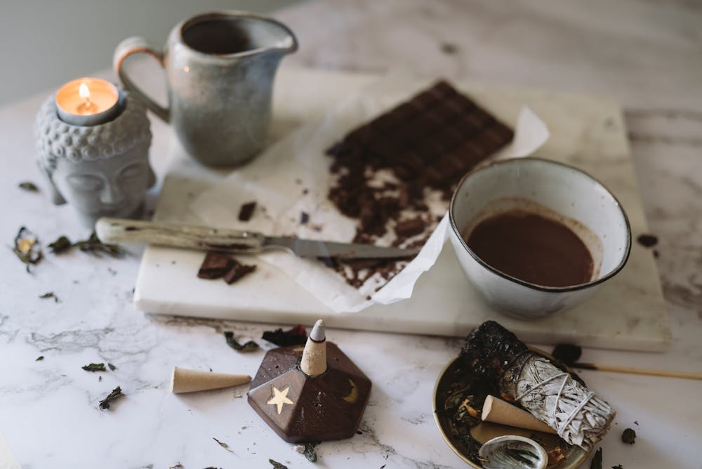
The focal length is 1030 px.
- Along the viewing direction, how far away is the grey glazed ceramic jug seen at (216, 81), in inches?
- 26.7 in, roughly.
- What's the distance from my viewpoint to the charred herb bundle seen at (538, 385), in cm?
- About 59.1 cm from the camera.
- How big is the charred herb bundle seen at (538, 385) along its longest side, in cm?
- Best guess, 9.6 cm.
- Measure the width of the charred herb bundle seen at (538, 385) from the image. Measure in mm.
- Around 30 mm, I'd say.
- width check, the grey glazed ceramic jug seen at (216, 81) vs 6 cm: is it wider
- yes
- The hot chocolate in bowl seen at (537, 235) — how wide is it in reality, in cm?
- Maybe 11.6 cm.
